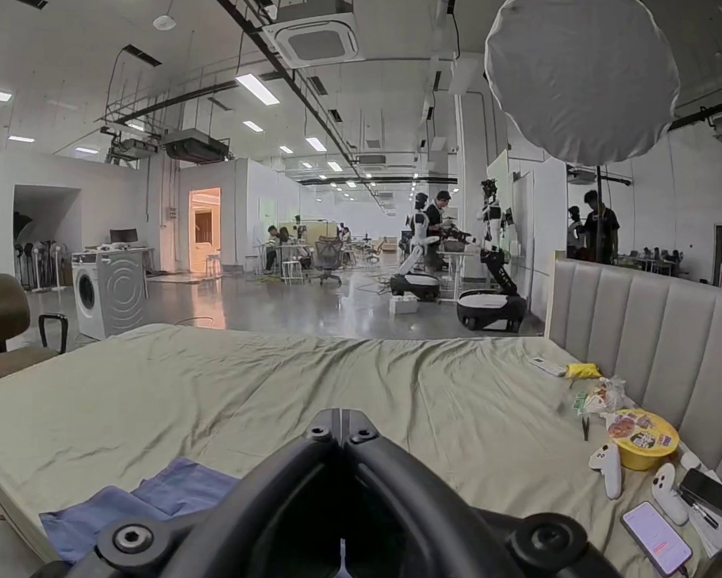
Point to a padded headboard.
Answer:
(688, 360)

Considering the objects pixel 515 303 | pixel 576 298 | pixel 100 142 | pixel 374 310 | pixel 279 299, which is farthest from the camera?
pixel 100 142

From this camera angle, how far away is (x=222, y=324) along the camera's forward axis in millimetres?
3228

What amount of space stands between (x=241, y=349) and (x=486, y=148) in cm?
631.8

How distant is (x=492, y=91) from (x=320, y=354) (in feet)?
4.247

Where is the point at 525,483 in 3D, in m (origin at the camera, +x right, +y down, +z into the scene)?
(0.304, 0.350, 0.426)

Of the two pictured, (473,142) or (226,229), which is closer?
(473,142)

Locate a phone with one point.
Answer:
(654,538)

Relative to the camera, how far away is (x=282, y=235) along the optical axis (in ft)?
22.151

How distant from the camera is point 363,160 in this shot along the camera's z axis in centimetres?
777.3

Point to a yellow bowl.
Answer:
(640, 439)

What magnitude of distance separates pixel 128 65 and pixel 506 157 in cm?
810.5

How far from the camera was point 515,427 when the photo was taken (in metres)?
0.603

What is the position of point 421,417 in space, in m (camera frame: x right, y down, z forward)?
(0.147, 0.306, 0.679)

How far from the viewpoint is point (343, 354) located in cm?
107.2

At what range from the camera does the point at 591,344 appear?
2.736ft

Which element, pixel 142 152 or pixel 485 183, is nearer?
pixel 485 183

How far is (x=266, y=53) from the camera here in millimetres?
3357

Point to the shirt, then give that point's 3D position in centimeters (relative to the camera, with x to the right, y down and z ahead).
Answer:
(161,500), at (-32.2, 35.4, 34.6)

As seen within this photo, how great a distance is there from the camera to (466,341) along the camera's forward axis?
3.919 ft

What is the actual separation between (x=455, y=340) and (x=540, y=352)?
0.360 metres
